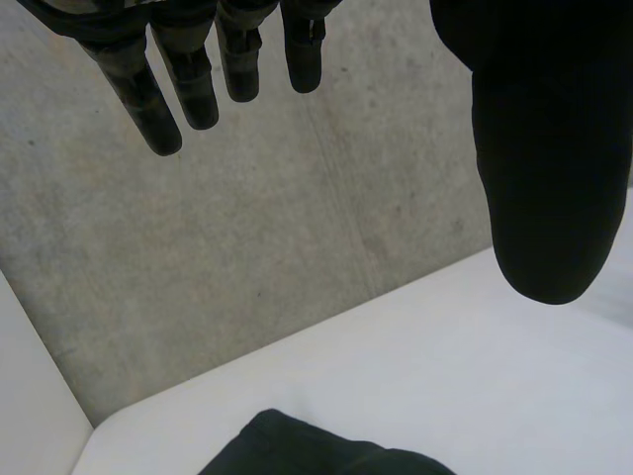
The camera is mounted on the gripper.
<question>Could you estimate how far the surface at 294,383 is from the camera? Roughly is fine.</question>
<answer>0.58 m</answer>
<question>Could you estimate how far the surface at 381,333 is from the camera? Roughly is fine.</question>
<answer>0.63 m</answer>
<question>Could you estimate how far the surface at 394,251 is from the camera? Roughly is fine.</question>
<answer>0.77 m</answer>
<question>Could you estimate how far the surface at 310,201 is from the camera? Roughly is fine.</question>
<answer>0.72 m</answer>
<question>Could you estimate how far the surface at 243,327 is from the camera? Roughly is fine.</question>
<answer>0.73 m</answer>
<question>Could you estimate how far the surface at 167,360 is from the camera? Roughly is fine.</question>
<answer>0.70 m</answer>
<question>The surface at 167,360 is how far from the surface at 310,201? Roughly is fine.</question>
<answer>0.39 m</answer>
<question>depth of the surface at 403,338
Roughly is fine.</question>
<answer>0.60 m</answer>
